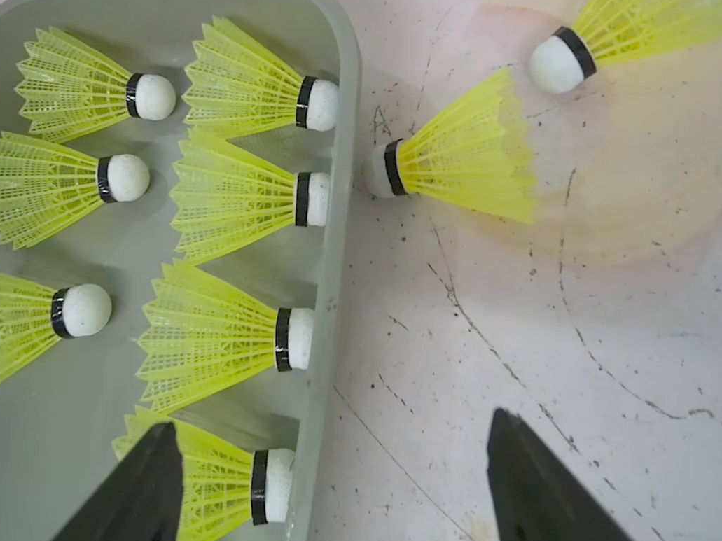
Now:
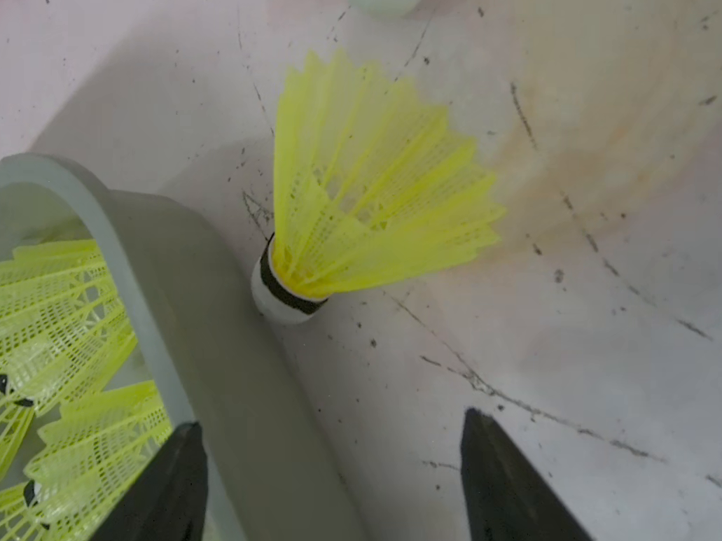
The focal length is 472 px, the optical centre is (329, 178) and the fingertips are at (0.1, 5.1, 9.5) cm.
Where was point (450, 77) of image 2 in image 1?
[546, 141]
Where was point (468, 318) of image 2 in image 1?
[470, 261]
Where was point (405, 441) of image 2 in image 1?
[386, 299]
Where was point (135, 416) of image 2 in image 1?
[263, 182]
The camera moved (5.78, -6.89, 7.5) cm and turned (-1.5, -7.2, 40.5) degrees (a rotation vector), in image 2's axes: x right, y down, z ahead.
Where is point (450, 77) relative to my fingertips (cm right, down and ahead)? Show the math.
Same point in image 1: (546, 141)
Lens distortion: small
With the camera's turn undone = (546, 141) rotated by (1.5, 7.2, -40.5) degrees = (531, -35)
Shift in y = -35 - 77 = -112 px
Pixels from centre = -35 - 178 = -213 px
Depth = (focal length * move down - pixels from centre * move ahead) / shift = (472 * (-6.89) - (-213) * 7.5) / (-112) = (-3252.08 - (-1597.5)) / (-112) = -1654.58 / (-112) = 14.8 cm
Right of the camera ≈ 3.8 cm
Down from the camera ≈ -2.9 cm
Offset = (right, down, depth) - fingertips = (3.8, -2.9, 14.8) - (0.1, 5.1, 9.5) = (3.7, -8.0, 5.3) cm
Would closing now pinch that exact spot? no
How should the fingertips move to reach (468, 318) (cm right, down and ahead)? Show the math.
Same point in image 1: (470, 261)
Lens distortion: small
With the camera's turn undone = (470, 261) rotated by (1.5, 7.2, -40.5) degrees = (550, 116)
Shift in y = 116 - 318 = -202 px
Pixels from centre = 116 - 178 = -62 px
Depth = (focal length * move down - pixels from centre * move ahead) / shift = (472 * (-6.89) - (-62) * 7.5) / (-202) = (-3252.08 - (-465)) / (-202) = -2787.08 / (-202) = 13.8 cm
Right of the camera ≈ 4.1 cm
Down from the camera ≈ 3.8 cm
Offset = (right, down, depth) - fingertips = (4.1, 3.8, 13.8) - (0.1, 5.1, 9.5) = (4.0, -1.3, 4.3) cm
Would closing now pinch that exact spot? no
